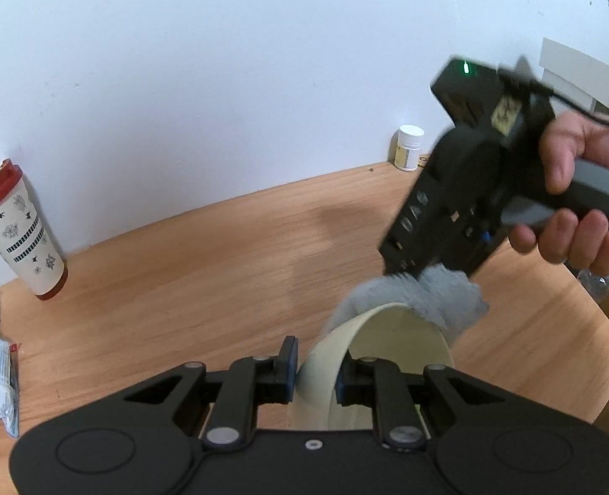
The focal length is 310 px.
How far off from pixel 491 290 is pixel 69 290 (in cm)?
52.6

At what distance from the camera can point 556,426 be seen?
0.045 m

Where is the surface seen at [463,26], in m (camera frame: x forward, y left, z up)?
(0.347, -0.241, 0.346)

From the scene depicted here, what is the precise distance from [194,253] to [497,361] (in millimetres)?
360

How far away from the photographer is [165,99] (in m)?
0.303

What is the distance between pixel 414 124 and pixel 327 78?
180 millimetres

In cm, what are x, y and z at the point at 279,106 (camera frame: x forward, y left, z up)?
(36.6, 3.2, 17.9)

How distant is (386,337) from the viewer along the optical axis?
157mm

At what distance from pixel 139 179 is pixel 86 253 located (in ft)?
0.456

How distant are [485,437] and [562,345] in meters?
0.333

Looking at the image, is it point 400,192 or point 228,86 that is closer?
point 228,86

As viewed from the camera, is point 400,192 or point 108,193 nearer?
point 108,193

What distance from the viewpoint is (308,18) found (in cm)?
29.3

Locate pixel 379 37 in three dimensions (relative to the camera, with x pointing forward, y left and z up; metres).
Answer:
(0.335, -0.096, 0.278)

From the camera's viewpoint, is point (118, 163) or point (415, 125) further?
point (415, 125)

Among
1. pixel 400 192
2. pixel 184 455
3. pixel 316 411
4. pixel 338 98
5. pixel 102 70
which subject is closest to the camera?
pixel 184 455

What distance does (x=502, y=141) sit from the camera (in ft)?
0.372

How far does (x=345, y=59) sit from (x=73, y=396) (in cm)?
50.3

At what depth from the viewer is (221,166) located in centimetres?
39.5

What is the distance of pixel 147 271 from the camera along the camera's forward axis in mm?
346

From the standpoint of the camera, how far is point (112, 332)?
28.7 cm

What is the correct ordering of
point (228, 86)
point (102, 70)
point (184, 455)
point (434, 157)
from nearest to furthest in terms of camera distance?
point (184, 455), point (434, 157), point (102, 70), point (228, 86)

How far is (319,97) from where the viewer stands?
0.377 meters
